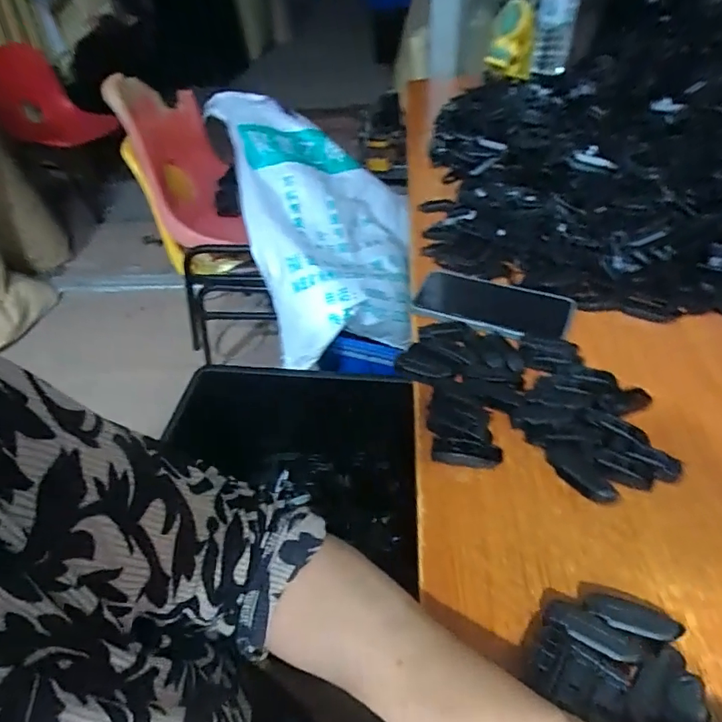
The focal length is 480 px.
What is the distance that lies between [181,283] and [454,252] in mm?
1209

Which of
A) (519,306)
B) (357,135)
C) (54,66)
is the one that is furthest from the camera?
(357,135)

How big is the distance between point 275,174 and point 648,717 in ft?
3.24

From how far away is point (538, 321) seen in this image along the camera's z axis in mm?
502

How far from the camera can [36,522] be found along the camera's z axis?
0.593 ft

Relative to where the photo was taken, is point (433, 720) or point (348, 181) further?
point (348, 181)

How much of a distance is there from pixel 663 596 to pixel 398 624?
0.18 metres

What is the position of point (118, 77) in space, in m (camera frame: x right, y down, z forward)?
(-0.445, -0.519, 0.876)

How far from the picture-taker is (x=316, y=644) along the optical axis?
0.28 metres

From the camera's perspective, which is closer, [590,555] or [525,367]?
[590,555]

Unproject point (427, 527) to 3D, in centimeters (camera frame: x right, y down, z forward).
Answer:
(4.9, 12.4, 35.6)

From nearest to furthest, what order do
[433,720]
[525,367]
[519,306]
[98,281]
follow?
[433,720] → [525,367] → [519,306] → [98,281]

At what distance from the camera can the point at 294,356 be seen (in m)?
0.92

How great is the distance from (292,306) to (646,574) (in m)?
0.71

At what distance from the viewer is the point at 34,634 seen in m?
0.18

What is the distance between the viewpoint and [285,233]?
3.227 ft

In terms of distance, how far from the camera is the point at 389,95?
1.72 metres

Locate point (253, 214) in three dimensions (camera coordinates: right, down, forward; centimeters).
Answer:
(-22.9, -31.3, 101.5)

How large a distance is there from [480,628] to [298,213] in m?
0.87

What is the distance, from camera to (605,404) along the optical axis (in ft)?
1.34

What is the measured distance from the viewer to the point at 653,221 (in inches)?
21.10

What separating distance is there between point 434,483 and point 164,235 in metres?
0.87

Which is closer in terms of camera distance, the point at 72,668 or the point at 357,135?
the point at 72,668
